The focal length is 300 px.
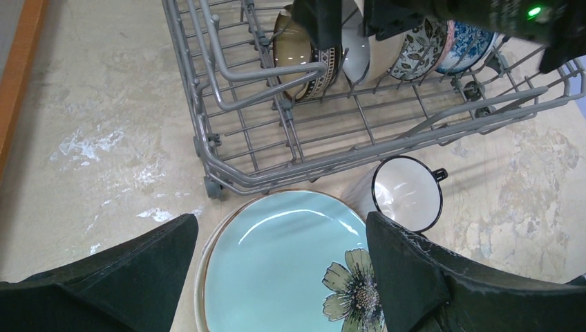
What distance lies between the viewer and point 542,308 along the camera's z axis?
0.046 m

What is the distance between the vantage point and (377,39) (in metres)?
0.231

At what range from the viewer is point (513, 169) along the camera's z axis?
1.683ft

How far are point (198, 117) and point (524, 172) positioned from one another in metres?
0.558

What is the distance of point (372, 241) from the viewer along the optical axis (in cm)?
13.7

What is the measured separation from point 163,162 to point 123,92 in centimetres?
10.8

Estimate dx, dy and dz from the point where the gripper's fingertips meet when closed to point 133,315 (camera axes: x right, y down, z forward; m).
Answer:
(-0.042, 0.019, -0.060)

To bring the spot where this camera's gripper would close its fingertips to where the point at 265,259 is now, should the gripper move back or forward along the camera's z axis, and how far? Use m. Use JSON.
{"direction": "forward", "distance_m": 0.163}

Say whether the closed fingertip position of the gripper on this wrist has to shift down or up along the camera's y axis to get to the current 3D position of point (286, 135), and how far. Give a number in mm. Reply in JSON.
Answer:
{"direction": "up", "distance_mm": 67}

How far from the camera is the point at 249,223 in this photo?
1.018ft

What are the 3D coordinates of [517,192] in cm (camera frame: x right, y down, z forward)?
(37.5, 4.0, 49.9)

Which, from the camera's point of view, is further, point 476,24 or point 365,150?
point 365,150

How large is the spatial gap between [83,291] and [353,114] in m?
0.428

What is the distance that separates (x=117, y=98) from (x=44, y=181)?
124mm

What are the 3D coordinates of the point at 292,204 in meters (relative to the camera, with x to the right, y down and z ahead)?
(-0.005, 0.039, 0.331)

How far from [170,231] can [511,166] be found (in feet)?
1.910

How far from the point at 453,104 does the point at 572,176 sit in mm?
270

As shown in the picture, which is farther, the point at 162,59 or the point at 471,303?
the point at 162,59

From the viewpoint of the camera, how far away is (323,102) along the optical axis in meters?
0.448

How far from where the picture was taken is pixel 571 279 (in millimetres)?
474

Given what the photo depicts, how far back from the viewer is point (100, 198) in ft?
1.091

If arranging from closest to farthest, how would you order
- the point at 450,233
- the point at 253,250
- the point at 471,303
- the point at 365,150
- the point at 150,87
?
the point at 471,303
the point at 365,150
the point at 253,250
the point at 150,87
the point at 450,233

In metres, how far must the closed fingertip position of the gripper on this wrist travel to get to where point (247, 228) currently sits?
0.171

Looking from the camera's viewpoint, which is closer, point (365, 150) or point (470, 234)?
point (365, 150)

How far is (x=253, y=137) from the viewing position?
401 millimetres

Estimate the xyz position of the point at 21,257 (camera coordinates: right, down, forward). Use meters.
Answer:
(-0.279, 0.090, 0.298)

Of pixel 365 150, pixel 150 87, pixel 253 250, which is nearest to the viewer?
pixel 365 150
